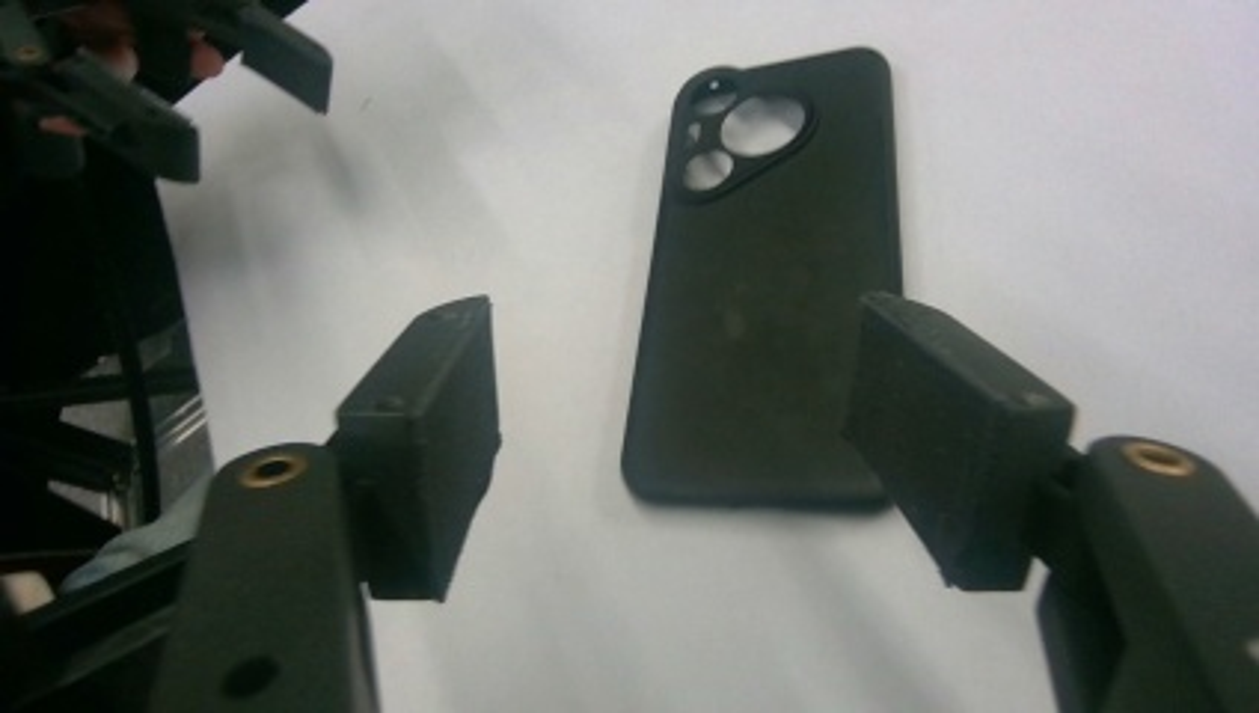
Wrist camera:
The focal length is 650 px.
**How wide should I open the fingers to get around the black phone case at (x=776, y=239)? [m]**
The black phone case at (x=776, y=239): about 0.076 meters.

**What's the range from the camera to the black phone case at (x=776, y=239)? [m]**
Roughly 0.200 meters.

